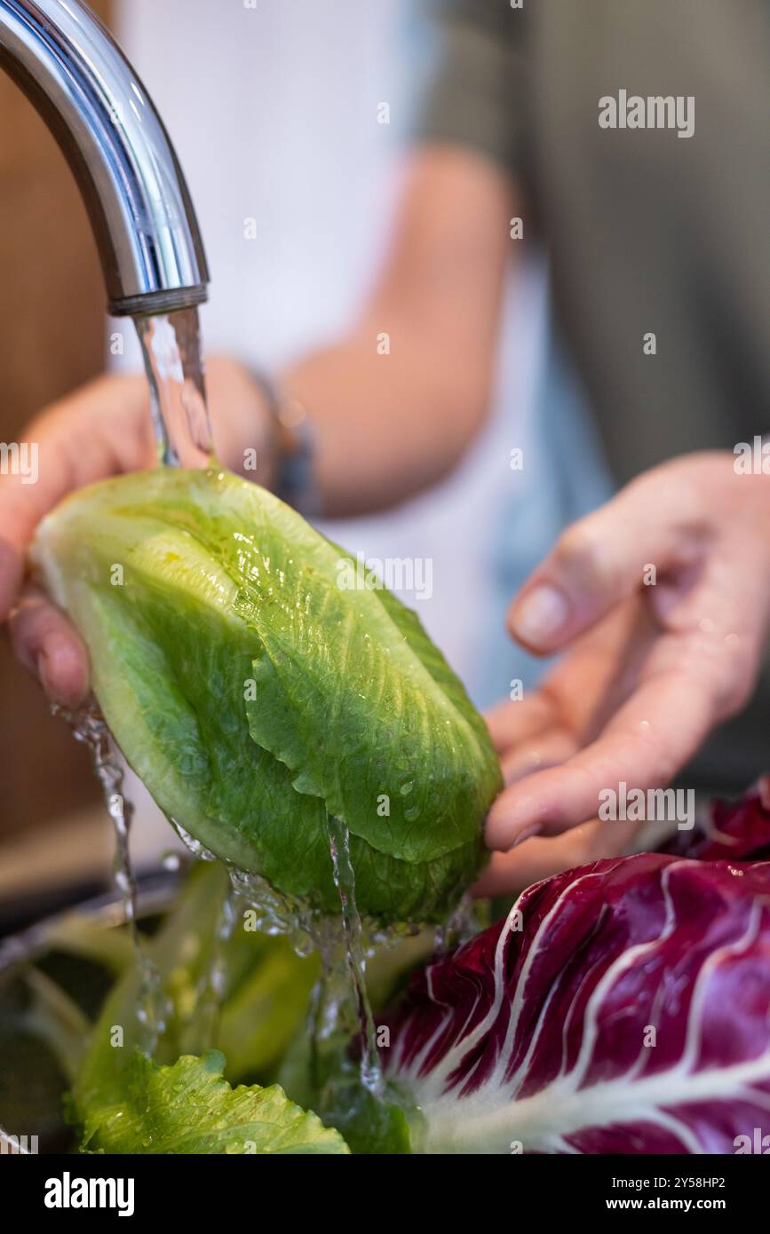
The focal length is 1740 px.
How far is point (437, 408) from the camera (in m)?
0.86
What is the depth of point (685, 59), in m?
0.81
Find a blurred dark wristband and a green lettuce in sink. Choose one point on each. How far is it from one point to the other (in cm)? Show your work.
Blurred dark wristband: pixel (291, 448), depth ≈ 72.4 cm
Green lettuce in sink: pixel (273, 692), depth ≈ 41.9 cm
Difference in the image plane ≈ 8.9 cm
Depth difference = 72.4 − 41.9 = 30.5 cm
Total distance = √(difference in the image plane² + depth difference²) = √(8.9² + 30.5²) = 31.8 cm
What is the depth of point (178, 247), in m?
0.43
